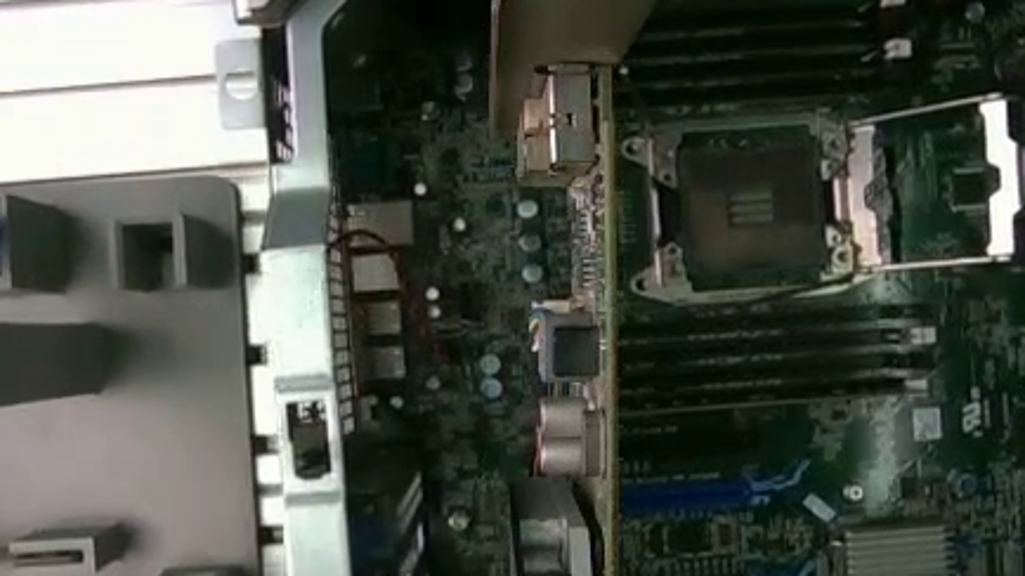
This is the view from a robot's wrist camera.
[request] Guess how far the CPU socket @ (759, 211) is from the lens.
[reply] ~0.383 metres
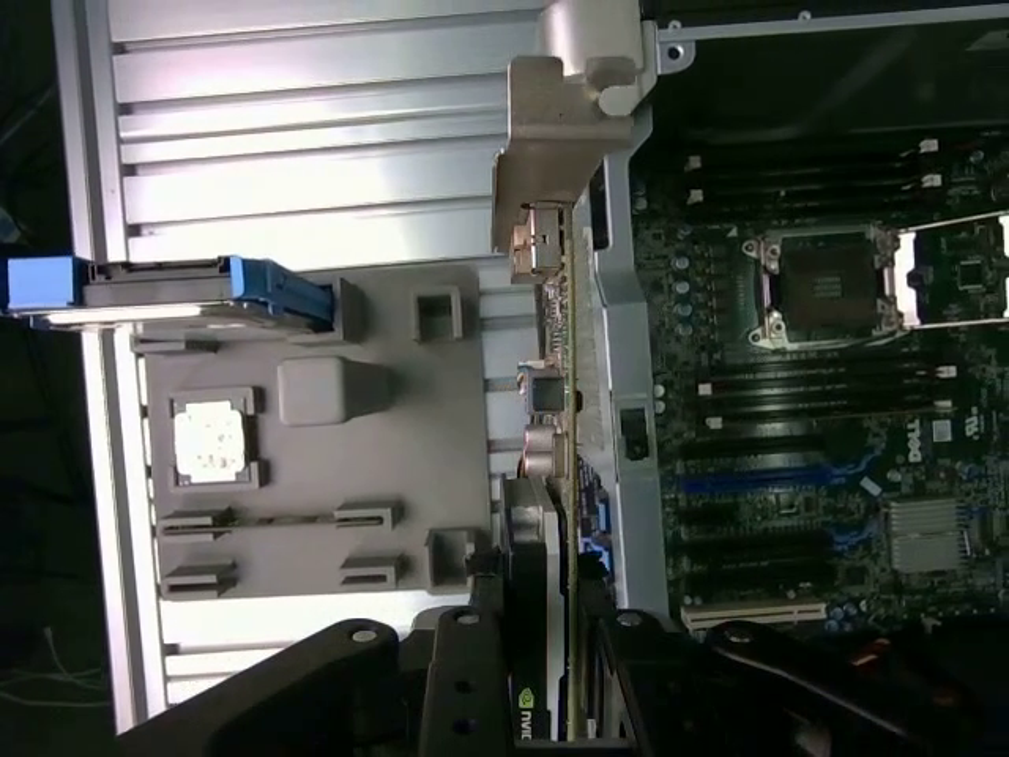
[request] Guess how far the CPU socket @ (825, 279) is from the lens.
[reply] ~0.383 metres
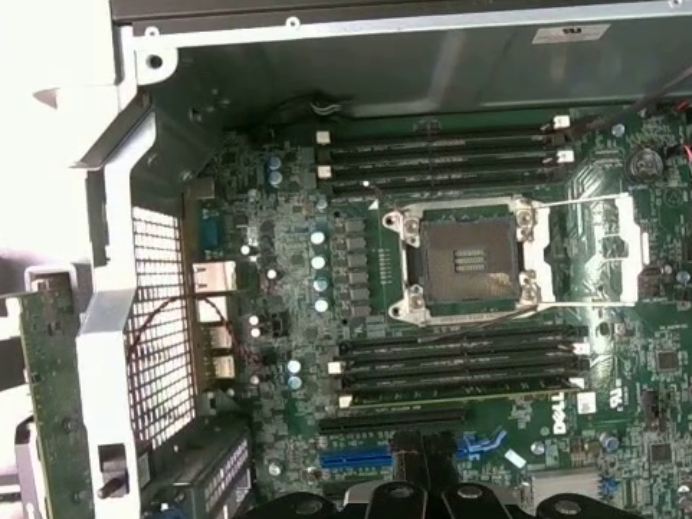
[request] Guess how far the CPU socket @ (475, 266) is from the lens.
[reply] ~0.350 metres
